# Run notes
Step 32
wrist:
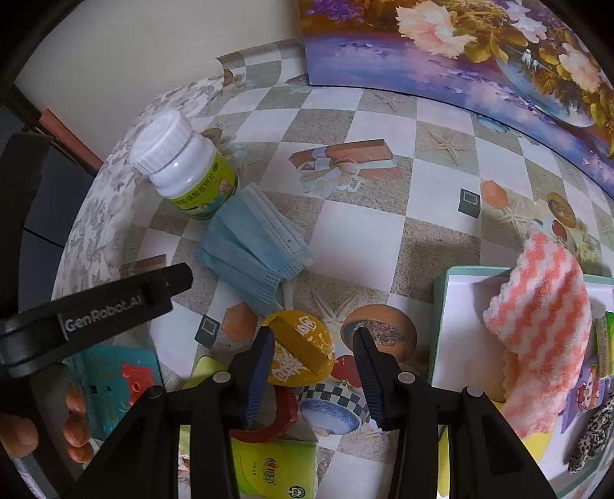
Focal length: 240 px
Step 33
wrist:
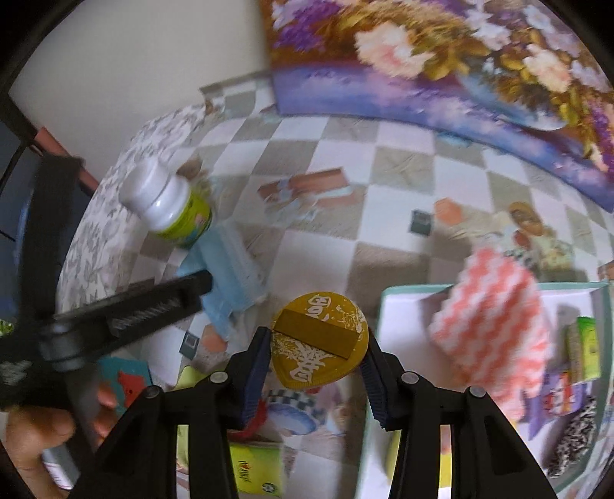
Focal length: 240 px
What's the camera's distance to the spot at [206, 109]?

Maybe 33.9 cm.

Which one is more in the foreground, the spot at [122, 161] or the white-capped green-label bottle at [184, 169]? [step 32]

The white-capped green-label bottle at [184, 169], it seems.

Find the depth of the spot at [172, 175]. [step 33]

The spot at [172, 175] sits about 16.6 cm away.

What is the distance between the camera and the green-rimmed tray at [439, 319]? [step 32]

About 11.7 cm.

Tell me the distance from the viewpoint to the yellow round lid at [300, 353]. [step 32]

It's 13.6 cm away.

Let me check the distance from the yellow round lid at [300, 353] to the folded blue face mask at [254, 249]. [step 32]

It comes to 7.9 cm.

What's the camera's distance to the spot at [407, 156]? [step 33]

Depth: 21.9 cm.

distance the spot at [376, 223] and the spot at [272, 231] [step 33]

Around 9.7 cm, point to point.

